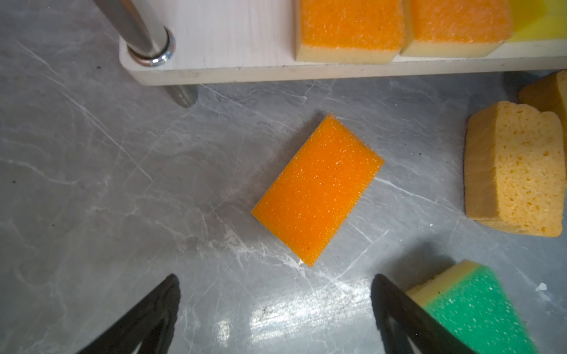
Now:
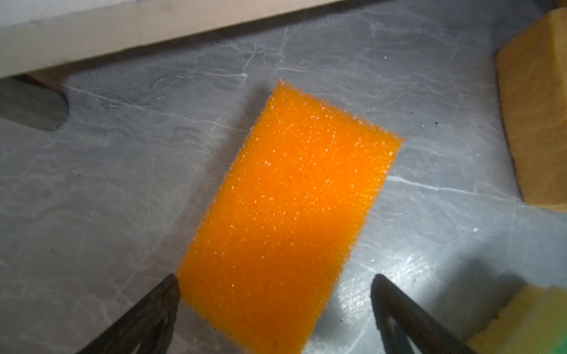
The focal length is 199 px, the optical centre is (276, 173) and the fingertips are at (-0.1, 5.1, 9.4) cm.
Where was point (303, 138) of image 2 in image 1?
[337, 148]
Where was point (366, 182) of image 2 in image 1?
[364, 178]
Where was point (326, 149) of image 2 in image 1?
[348, 156]
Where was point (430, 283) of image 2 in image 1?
[396, 249]
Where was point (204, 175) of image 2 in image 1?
[272, 154]
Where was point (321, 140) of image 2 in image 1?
[346, 151]
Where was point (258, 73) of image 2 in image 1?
[313, 98]
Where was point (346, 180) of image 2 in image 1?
[355, 175]
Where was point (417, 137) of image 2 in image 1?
[406, 160]
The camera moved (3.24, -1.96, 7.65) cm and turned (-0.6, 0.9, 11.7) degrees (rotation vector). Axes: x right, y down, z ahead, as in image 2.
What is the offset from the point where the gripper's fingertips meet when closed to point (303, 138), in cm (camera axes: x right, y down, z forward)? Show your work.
Match in image 1: (337, 148)
Lens distortion: small, but non-square pixels can throw off triangulation
Depth ~ 10.2 cm
Right of the camera = (x - centre x) * depth / focal length = (303 - 276) * 10.2 / 199 = 1.4 cm
Down from the camera = (y - centre y) * depth / focal length = (138 - 173) * 10.2 / 199 = -1.8 cm
Offset = (right, down, depth) - fingertips = (1.4, -1.8, 10.2) - (-0.1, 5.1, 9.4) = (1.5, -6.9, 0.8) cm
Between the fingers? no
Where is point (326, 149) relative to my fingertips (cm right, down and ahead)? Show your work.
Match in image 1: (348, 156)
Lens distortion: small, but non-square pixels can throw off triangulation
Depth ~ 10.1 cm
Right of the camera = (x - centre x) * depth / focal length = (326 - 276) * 10.1 / 199 = 2.5 cm
Down from the camera = (y - centre y) * depth / focal length = (149 - 173) * 10.1 / 199 = -1.2 cm
Offset = (right, down, depth) - fingertips = (2.5, -1.2, 10.1) - (-0.1, 5.1, 9.4) = (2.6, -6.3, 0.7) cm
Between the fingers? no
